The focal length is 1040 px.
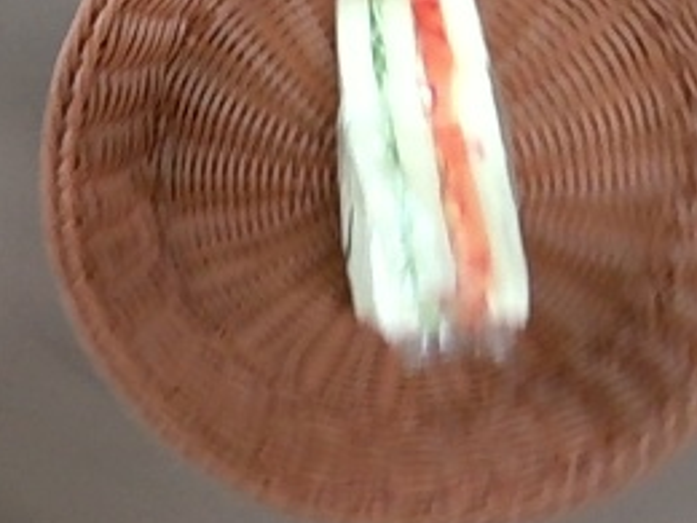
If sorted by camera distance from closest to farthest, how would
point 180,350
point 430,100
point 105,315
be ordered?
1. point 430,100
2. point 105,315
3. point 180,350

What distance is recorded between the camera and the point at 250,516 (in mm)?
513

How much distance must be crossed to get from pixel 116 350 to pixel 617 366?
21.0cm

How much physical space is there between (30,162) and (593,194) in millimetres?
244

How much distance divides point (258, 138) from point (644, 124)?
15.3 centimetres

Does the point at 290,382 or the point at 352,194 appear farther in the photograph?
the point at 290,382

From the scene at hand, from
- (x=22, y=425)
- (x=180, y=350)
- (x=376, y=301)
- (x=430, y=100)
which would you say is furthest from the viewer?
(x=22, y=425)

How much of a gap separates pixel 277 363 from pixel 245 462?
5.0cm

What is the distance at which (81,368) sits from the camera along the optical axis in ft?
1.616

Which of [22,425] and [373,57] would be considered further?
[22,425]

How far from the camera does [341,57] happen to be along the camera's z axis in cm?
39.8

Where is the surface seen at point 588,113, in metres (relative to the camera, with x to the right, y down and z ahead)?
(0.093, -0.057, 0.443)

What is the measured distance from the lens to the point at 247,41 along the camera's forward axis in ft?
1.436

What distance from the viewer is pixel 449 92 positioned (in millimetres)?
382

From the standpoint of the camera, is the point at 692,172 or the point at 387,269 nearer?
the point at 387,269

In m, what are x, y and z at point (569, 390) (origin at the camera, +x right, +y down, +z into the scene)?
(0.093, 0.056, 0.465)

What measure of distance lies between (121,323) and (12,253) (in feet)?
0.258

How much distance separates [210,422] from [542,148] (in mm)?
178

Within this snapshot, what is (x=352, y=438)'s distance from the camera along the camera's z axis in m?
0.473

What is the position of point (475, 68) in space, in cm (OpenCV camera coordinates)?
(4.3, -6.7, 38.8)

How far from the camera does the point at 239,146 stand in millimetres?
448

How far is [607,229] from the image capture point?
45.7cm

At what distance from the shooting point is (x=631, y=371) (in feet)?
1.485
